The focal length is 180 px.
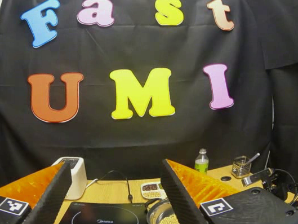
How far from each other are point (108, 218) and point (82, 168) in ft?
1.024

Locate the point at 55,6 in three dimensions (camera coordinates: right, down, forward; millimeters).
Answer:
(-589, -752, 849)

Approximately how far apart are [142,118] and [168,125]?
5.87 inches

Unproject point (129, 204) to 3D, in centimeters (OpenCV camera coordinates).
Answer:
(-5.3, 37.7, 55.8)

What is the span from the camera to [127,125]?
3.109 feet

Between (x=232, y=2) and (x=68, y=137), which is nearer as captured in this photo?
(x=68, y=137)

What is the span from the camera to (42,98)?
84.5 cm

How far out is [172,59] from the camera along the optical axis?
38.88 inches

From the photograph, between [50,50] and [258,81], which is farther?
[258,81]

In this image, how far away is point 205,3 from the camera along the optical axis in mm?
996

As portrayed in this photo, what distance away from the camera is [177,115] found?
0.978m

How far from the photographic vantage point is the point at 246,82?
999 mm

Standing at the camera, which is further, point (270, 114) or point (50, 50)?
point (270, 114)

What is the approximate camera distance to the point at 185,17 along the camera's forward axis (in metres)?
0.991

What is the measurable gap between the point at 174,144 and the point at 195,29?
79.2 centimetres

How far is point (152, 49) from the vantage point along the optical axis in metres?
0.971

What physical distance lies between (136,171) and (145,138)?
0.711ft

